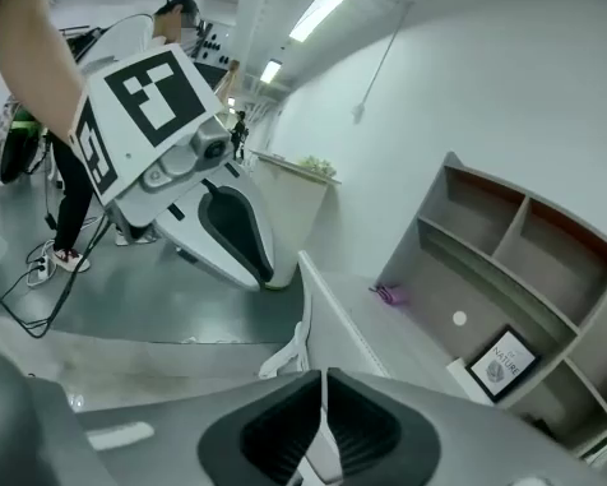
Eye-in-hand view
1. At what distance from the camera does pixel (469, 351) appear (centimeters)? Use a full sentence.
The camera sees pixel (469, 351) at a depth of 44.3 centimeters.
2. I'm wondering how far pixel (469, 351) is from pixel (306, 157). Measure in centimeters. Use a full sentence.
The 3D distance between pixel (306, 157) and pixel (469, 351) comes to 122.2 centimeters.
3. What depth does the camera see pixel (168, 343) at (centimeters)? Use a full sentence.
Pixel (168, 343) lies at roughly 66.7 centimeters from the camera.
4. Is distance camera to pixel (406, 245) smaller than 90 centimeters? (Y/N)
Y
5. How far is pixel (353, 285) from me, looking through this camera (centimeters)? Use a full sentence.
Measured from the camera, pixel (353, 285) is 72.3 centimeters away.
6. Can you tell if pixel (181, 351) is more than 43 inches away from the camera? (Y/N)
N
